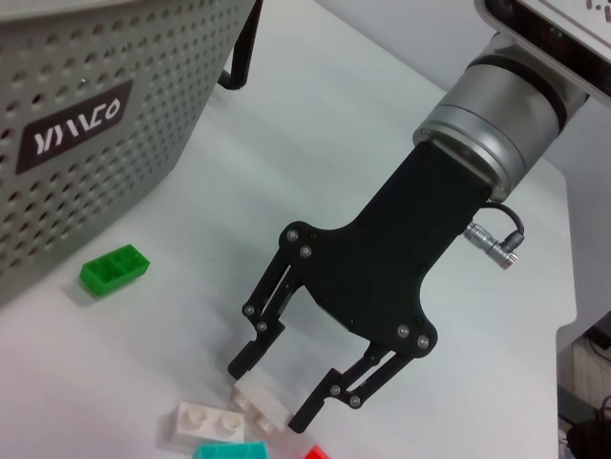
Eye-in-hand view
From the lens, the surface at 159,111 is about 0.276 meters away.
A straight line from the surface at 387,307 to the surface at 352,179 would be 0.279 meters long.
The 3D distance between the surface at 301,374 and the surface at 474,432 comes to 0.117 meters.
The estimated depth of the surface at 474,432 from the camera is 0.354 meters.
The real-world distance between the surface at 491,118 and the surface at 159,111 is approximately 0.149 meters.
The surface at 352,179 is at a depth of 0.518 meters.
